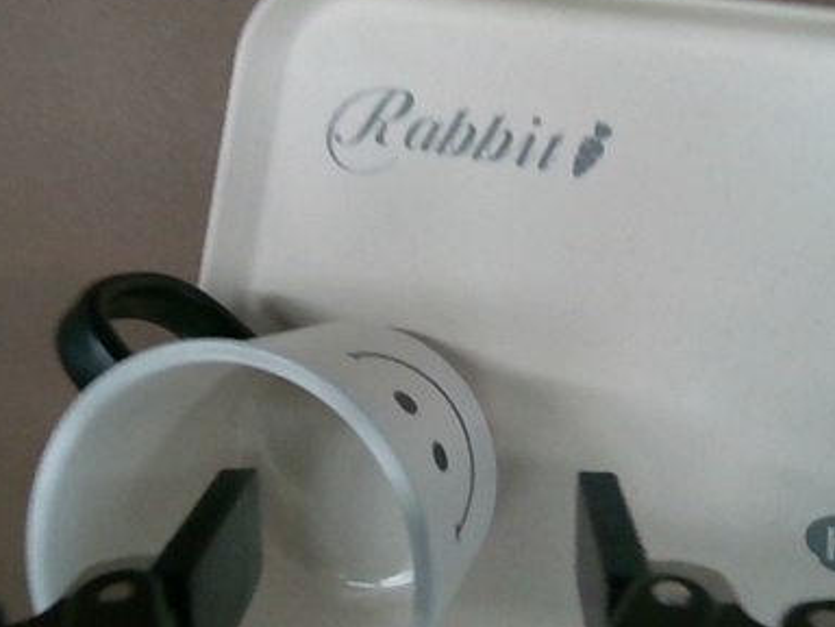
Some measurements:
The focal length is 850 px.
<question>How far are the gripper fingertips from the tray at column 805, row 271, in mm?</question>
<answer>Approx. 130 mm</answer>
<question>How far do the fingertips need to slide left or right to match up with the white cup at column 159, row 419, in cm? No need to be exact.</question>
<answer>7 cm left</answer>
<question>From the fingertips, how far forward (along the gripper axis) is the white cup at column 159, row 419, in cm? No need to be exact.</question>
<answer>Approx. 4 cm</answer>
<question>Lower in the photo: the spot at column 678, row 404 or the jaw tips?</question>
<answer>The jaw tips</answer>
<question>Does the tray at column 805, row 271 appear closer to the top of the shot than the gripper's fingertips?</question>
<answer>Yes</answer>
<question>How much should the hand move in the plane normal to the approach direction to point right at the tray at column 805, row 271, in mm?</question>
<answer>102 mm right / 43 mm up</answer>
